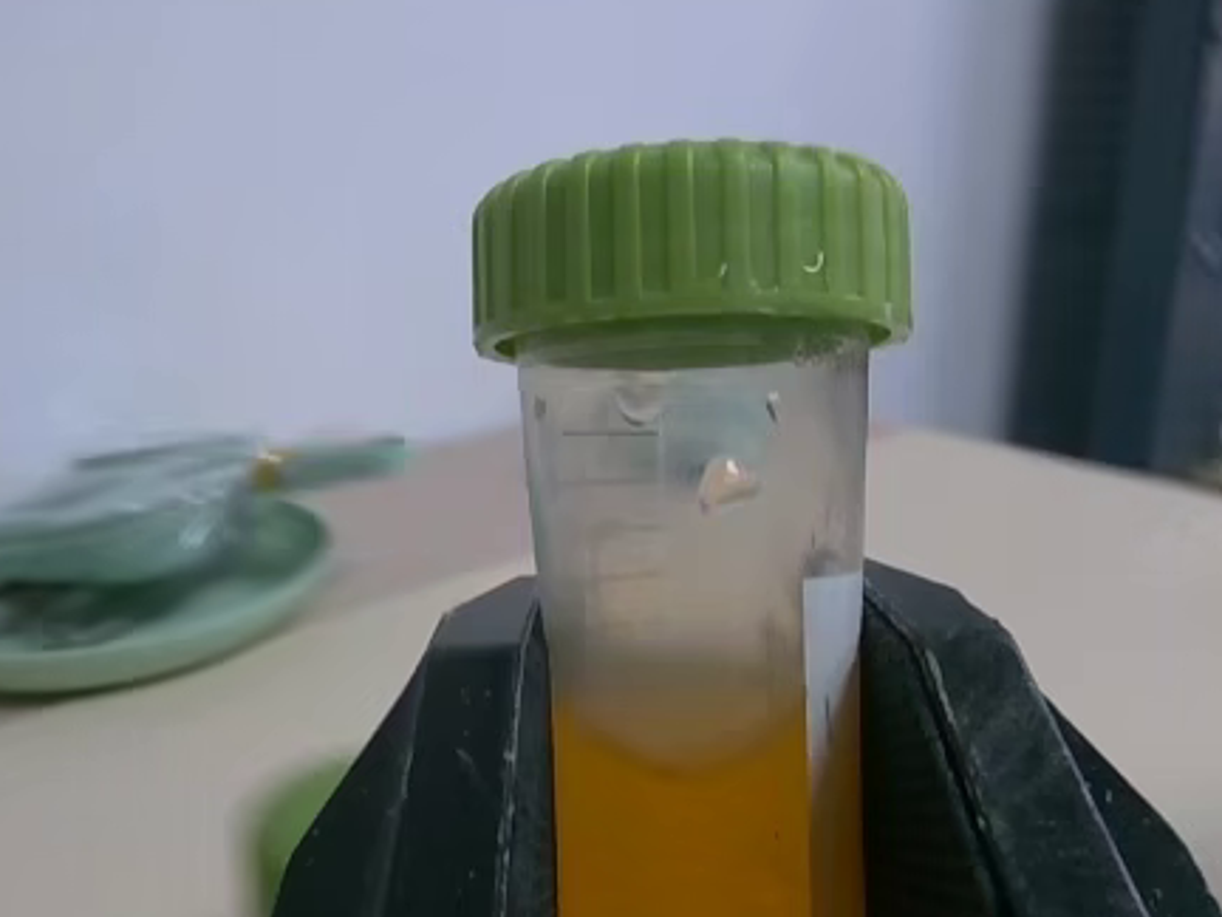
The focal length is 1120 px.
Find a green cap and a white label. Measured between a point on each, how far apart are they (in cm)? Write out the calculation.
Green cap: at (688, 233), depth: about 7.2 cm
White label: at (833, 595), depth: about 8.0 cm
Difference in the image plane: about 2.7 cm
Depth difference = 8.0 - 7.2 = 0.8 cm
Straight-line distance = sqrt(difference in the image plane^2 + depth difference^2) = sqrt(2.7^2 + 0.8^2) = 2.8 cm
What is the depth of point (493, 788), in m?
0.07
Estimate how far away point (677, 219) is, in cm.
7.2
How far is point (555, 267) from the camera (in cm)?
7.5
